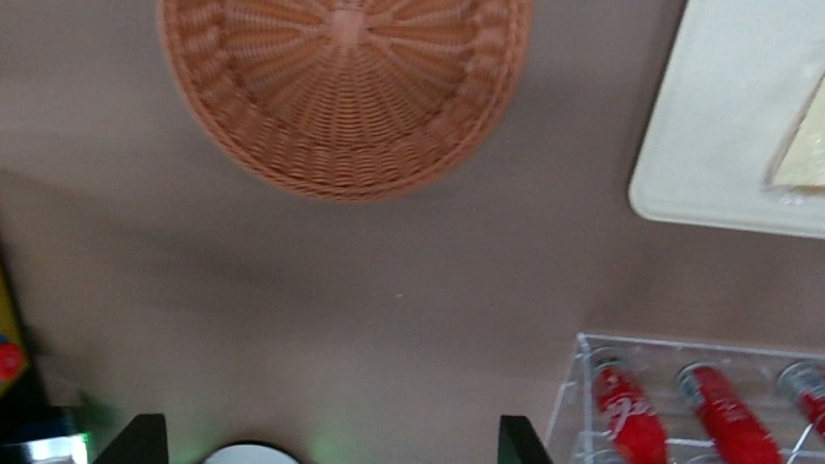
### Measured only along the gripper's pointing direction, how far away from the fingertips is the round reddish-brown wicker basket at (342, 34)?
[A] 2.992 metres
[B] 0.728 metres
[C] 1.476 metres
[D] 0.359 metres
D

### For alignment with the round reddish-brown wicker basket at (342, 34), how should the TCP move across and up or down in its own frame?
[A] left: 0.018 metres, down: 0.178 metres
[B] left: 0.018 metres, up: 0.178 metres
B

